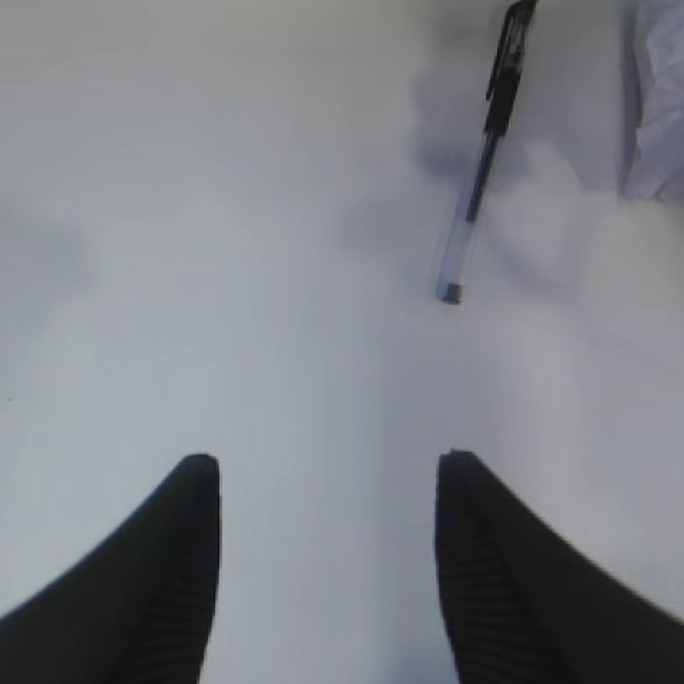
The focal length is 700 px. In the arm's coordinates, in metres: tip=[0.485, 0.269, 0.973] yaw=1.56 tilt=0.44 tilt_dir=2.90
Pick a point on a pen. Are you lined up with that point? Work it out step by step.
Pen: at (510, 49)
Going straight down, the gripper lands at: (276, 416)
Error right in the picture ~ 0.108 m
Error up in the picture ~ 0.171 m
Picture right, in the arm's axes = (cos(yaw), sin(yaw)) = (cos(1.56), sin(1.56)) = (0.011, 1.000)
Picture up, in the arm's axes = (-sin(yaw), cos(yaw)) = (-1.000, 0.011)
Move = error right * picture right + error up * picture up = 0.108 * (0.011, 1.000) + 0.171 * (-1.000, 0.011) = (-0.170, 0.110) m
Target = tip + move = (0.485, 0.269) + (-0.170, 0.110) = (0.315, 0.379) m
Distance to move = sqrt((-0.170)**2 + 0.110**2) = 0.202 m
Lined up (within 0.02 m)? 0.202 >= 0.02, so no
